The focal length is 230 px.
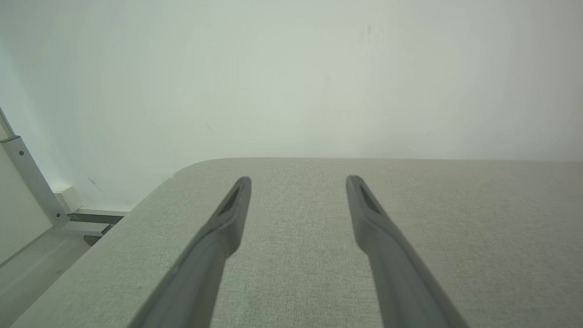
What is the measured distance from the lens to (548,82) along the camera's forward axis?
0.520 m

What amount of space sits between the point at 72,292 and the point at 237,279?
18.3 centimetres

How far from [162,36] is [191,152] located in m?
0.303

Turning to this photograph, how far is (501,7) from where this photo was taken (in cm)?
47.7

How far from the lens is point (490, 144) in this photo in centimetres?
59.3

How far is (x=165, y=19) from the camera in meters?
0.569

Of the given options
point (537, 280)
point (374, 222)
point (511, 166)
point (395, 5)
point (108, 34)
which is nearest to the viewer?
point (374, 222)

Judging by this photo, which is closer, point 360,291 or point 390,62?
point 360,291

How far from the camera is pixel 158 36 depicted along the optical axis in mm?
587

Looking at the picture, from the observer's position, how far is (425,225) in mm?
272

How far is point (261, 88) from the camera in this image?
60.5 centimetres

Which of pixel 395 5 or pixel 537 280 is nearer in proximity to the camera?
pixel 537 280

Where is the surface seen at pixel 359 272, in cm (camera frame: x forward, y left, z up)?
(22.5, -6.8, -10.8)

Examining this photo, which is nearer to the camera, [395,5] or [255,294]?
[255,294]

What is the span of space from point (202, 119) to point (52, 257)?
2.386 ft

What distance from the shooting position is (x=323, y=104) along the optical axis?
0.604m

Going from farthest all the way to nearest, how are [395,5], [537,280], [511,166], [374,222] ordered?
[395,5] > [511,166] > [537,280] > [374,222]

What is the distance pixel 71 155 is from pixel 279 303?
92.9 centimetres

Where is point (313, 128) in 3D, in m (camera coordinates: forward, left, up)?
(0.631, -0.059, 0.095)

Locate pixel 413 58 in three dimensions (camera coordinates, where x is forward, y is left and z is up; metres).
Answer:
(0.538, -0.283, 0.244)

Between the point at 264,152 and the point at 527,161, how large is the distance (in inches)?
23.18

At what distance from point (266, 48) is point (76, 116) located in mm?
625

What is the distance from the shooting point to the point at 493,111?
0.561 meters
